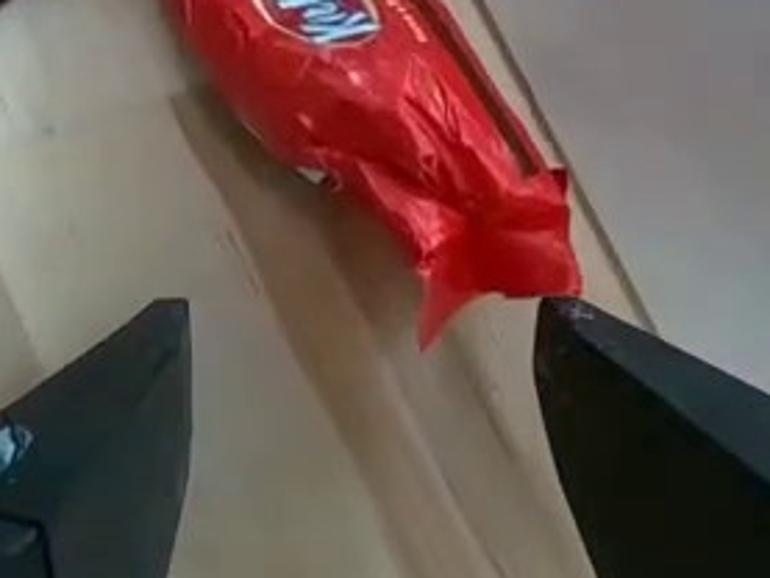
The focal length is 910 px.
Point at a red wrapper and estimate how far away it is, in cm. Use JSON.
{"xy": [323, 34], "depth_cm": 11.3}
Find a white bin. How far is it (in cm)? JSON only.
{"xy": [768, 184], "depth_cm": 11.8}
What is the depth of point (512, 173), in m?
0.112
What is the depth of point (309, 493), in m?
0.120
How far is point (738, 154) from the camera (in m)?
0.120
